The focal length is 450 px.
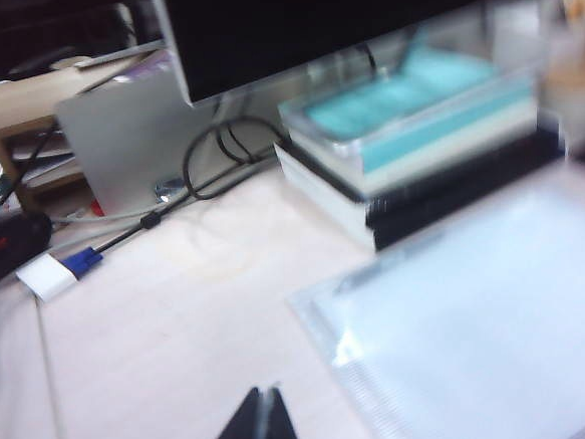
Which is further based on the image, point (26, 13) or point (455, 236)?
point (26, 13)

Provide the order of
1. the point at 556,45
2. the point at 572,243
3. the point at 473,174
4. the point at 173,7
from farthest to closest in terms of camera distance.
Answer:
the point at 556,45, the point at 473,174, the point at 572,243, the point at 173,7

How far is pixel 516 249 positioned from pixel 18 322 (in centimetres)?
50.0

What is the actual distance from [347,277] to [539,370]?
7.06 inches

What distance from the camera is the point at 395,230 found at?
468 millimetres

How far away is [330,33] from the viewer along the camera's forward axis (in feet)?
1.44

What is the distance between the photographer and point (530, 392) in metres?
0.32

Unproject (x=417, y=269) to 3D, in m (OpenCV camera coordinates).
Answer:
(0.122, 0.049, 0.440)

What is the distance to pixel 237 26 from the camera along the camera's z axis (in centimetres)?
39.1

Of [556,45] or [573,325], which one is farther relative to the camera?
[556,45]

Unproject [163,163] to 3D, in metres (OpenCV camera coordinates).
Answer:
(-0.166, -0.072, 0.594)

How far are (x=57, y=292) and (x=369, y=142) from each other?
363mm

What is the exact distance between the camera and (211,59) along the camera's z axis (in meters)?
0.39

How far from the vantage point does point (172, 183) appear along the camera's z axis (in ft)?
1.99

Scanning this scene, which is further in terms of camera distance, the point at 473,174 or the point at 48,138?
the point at 48,138

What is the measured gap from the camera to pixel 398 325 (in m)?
0.39

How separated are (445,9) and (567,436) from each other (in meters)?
0.42

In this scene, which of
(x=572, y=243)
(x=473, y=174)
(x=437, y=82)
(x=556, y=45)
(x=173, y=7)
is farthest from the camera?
(x=556, y=45)

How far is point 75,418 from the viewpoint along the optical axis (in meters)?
0.37

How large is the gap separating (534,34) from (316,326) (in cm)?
52.6

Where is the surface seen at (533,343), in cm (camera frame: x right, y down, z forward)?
(19.1, 9.8, 35.6)

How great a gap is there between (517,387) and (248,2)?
369 millimetres

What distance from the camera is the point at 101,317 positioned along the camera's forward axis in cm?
45.7
